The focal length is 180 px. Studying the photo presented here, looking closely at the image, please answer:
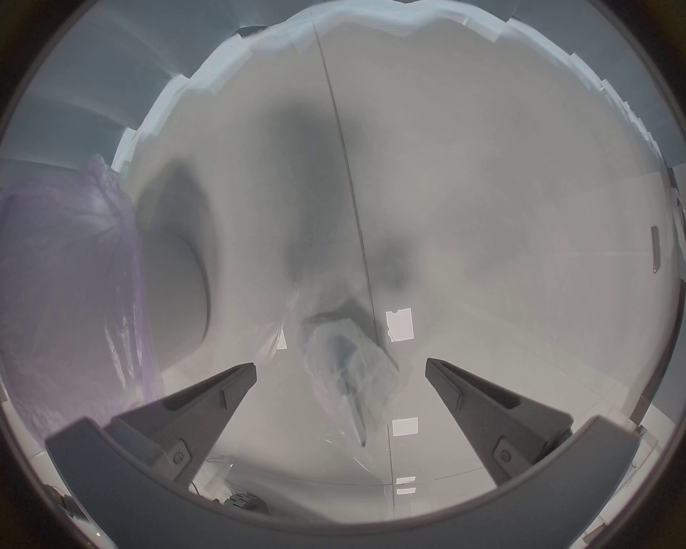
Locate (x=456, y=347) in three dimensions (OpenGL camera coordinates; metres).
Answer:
(0.108, -0.068, -0.151)

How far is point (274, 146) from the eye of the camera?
0.550 ft

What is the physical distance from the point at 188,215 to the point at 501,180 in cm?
36.4

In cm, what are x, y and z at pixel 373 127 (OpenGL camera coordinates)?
(3.1, 14.4, -15.2)

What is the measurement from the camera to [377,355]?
162mm

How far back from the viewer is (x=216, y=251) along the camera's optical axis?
0.620 feet

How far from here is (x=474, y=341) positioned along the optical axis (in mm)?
147

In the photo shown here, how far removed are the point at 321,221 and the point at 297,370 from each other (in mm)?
153

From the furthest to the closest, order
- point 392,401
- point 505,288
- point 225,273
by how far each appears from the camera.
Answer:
point 225,273, point 392,401, point 505,288

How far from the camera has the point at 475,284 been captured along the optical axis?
0.145 meters

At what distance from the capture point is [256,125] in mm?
169

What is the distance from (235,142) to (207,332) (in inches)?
9.52

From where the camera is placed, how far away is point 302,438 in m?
0.191

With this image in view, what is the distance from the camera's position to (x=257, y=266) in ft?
0.597

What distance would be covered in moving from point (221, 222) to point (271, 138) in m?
0.110

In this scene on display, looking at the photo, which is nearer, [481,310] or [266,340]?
[481,310]

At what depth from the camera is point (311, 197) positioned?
0.166 metres

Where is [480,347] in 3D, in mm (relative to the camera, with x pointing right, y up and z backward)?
(133, -71, -146)

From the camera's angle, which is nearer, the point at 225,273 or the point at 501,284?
the point at 501,284

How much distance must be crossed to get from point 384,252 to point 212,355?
9.93 inches

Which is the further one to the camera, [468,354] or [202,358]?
[202,358]

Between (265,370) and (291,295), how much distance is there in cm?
9.9

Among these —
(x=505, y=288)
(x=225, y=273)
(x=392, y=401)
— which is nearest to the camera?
(x=505, y=288)
